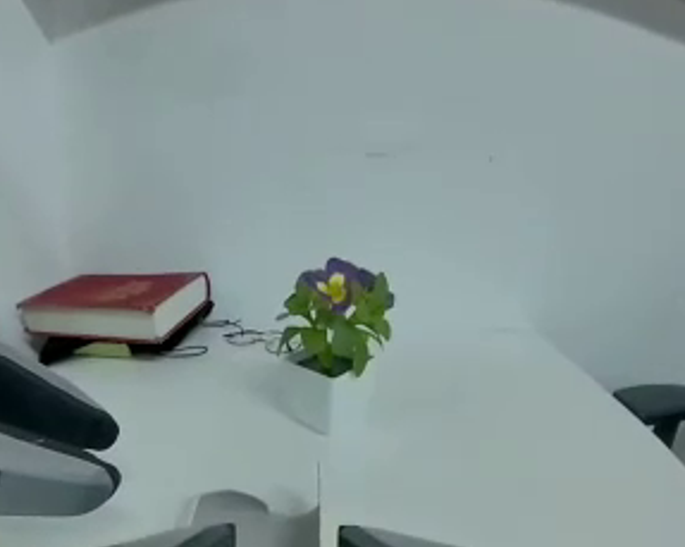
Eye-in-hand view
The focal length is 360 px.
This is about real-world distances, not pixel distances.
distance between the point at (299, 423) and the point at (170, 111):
52 cm
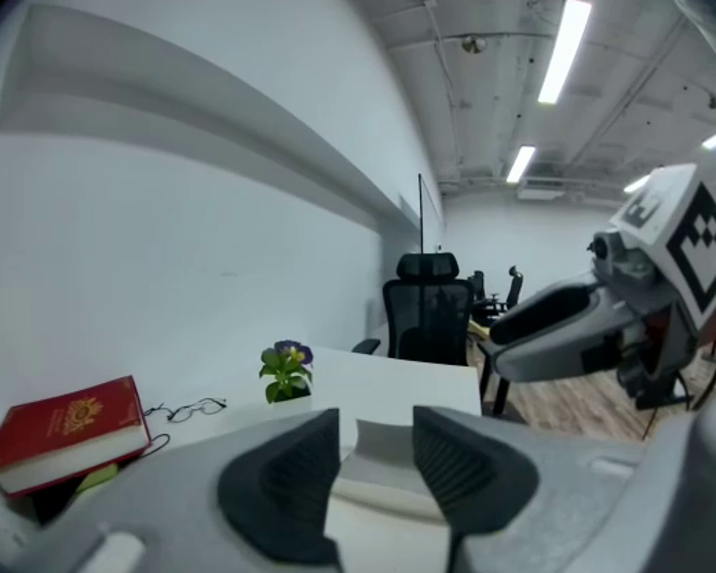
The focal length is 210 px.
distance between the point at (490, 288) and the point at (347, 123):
388 cm
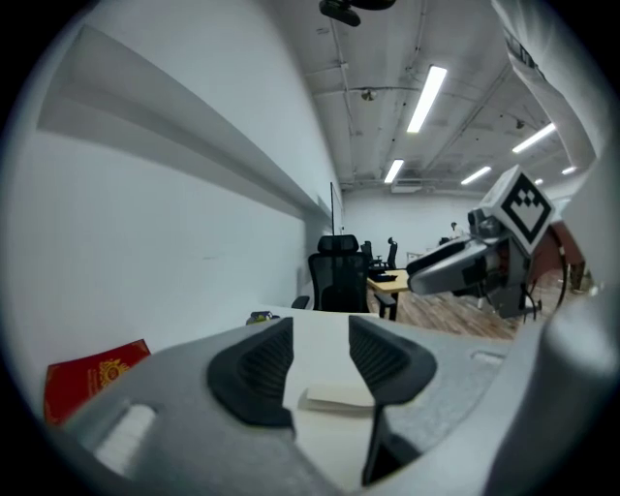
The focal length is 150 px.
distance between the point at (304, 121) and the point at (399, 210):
397 cm
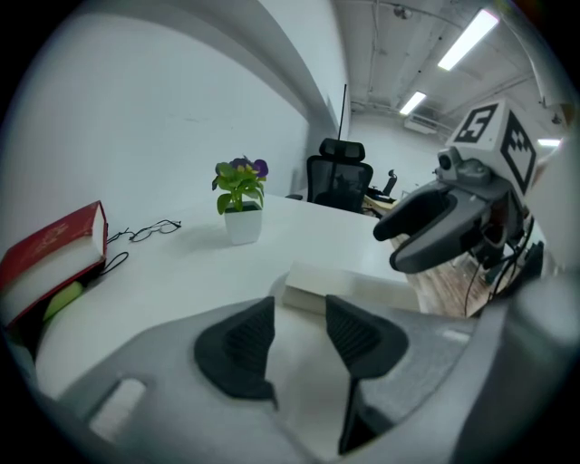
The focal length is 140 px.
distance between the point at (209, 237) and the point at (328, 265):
24 cm
